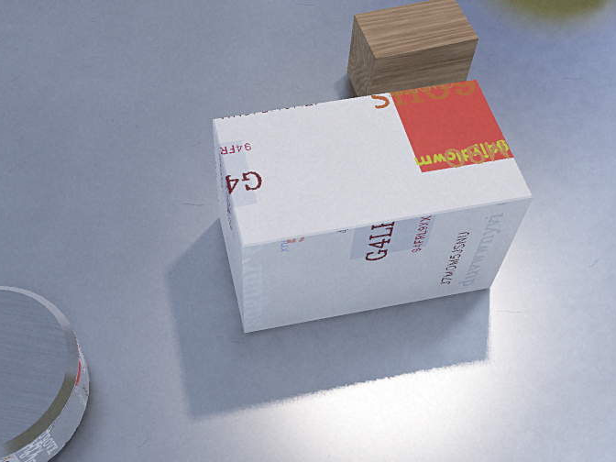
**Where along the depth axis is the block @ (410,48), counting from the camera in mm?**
~454 mm

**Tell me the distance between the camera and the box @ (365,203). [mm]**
~352 mm

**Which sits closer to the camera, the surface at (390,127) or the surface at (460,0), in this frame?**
the surface at (390,127)

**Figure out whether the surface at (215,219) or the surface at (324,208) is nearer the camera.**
the surface at (324,208)

